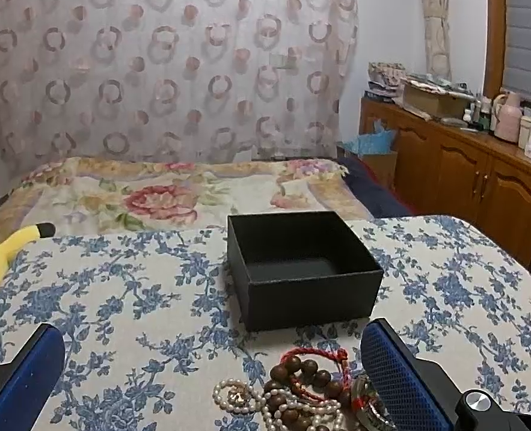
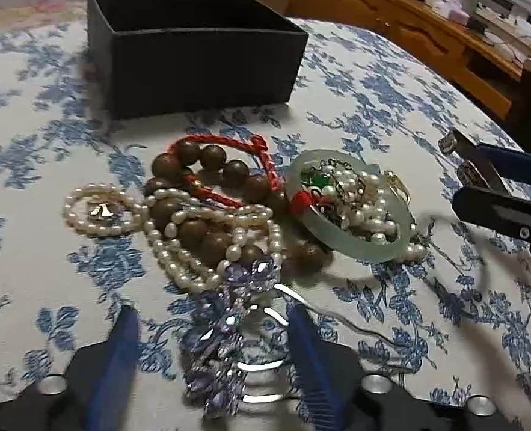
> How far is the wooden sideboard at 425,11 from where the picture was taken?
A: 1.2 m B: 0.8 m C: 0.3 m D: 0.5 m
A: 1.2 m
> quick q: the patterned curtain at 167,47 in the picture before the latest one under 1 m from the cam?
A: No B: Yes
A: No
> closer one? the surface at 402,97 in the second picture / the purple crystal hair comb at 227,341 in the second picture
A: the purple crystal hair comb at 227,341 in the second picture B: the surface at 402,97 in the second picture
A: the purple crystal hair comb at 227,341 in the second picture
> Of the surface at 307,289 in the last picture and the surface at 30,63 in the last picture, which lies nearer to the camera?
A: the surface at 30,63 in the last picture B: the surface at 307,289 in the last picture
B: the surface at 307,289 in the last picture
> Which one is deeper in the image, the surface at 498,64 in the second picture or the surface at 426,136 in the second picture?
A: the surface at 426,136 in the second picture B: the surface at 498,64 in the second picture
B: the surface at 498,64 in the second picture
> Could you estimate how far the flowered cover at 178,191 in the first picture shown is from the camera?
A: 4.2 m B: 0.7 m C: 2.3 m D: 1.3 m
D: 1.3 m
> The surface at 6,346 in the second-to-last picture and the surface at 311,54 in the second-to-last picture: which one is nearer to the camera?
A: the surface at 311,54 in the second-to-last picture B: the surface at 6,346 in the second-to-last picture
B: the surface at 6,346 in the second-to-last picture
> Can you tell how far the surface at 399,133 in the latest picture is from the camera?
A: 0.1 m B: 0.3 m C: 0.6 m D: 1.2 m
B: 0.3 m
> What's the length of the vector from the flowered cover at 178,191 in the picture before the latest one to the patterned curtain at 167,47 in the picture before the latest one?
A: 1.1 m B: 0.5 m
A: 1.1 m
